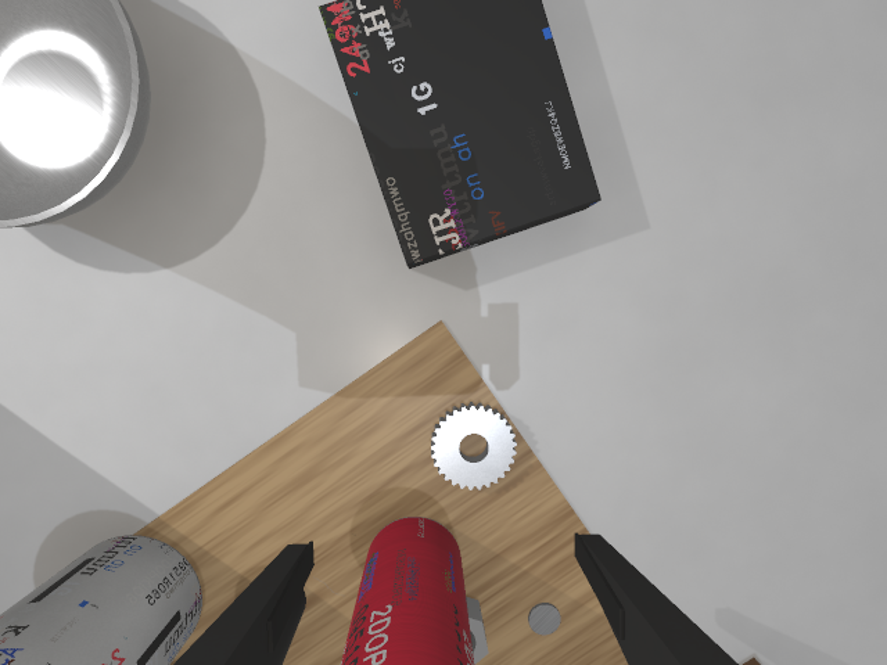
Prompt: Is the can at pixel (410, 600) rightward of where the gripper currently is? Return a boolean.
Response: False

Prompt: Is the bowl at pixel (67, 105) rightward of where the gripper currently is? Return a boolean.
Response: False

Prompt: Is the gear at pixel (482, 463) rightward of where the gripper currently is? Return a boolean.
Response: True

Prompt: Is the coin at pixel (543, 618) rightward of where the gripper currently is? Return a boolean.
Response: True

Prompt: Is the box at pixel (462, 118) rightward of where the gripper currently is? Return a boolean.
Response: True

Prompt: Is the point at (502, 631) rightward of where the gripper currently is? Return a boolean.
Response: True

